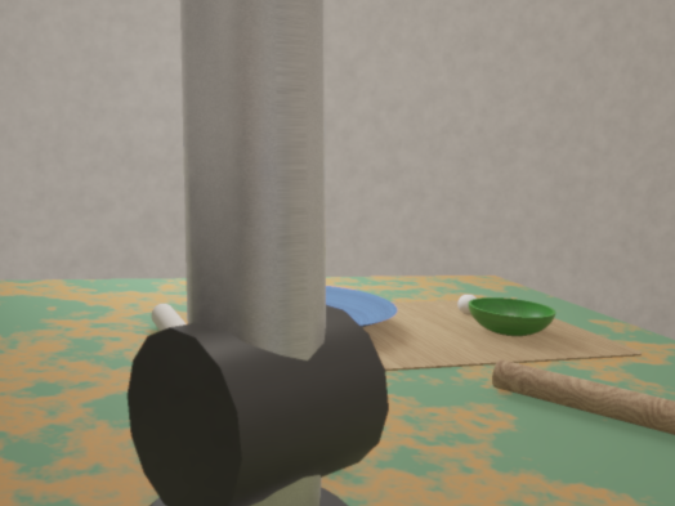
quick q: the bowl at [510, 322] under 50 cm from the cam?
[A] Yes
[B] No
B
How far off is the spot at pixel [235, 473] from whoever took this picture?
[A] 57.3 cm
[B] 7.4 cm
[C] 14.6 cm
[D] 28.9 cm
D
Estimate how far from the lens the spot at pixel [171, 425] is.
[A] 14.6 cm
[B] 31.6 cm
B
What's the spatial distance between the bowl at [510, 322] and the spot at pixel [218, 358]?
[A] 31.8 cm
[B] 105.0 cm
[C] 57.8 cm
C
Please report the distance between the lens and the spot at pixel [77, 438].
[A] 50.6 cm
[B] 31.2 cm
A
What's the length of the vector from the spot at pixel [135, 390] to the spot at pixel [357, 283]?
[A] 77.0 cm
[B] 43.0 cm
A
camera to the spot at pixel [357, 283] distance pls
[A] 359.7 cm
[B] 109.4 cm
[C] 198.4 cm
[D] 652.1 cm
B
